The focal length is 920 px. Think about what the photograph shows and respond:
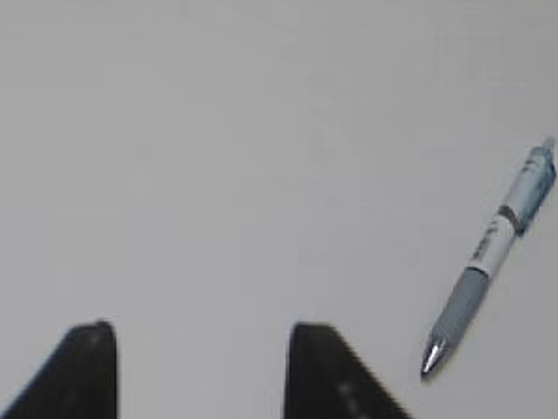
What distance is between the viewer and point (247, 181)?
0.449 metres

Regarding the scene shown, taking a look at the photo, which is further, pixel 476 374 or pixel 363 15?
pixel 363 15

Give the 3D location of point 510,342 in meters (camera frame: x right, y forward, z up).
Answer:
(0.096, 0.407, -0.055)

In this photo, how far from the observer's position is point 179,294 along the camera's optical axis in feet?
1.340

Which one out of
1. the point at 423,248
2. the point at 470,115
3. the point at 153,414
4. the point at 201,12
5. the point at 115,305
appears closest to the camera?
the point at 153,414

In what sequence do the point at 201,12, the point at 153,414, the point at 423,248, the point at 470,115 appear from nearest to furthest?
the point at 153,414 → the point at 423,248 → the point at 470,115 → the point at 201,12

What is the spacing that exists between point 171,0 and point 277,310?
0.696 ft

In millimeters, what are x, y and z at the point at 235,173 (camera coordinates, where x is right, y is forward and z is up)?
(-21, 451, 17)

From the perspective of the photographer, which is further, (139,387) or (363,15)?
(363,15)

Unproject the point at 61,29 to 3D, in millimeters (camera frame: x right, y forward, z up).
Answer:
(-122, 506, 101)

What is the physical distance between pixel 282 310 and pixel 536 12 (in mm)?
247

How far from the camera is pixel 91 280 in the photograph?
410mm

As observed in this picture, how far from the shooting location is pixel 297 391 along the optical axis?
10.7 centimetres

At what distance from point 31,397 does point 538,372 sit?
0.334 meters

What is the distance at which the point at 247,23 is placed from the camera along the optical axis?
20.38 inches

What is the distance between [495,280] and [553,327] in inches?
1.19

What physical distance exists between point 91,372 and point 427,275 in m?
0.334

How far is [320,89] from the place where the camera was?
0.489 metres

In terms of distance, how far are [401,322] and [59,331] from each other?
0.146 m

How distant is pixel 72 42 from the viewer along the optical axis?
1.642ft

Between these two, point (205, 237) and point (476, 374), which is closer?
point (476, 374)

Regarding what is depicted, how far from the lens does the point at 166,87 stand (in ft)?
1.588

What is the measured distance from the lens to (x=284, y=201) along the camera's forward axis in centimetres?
44.3
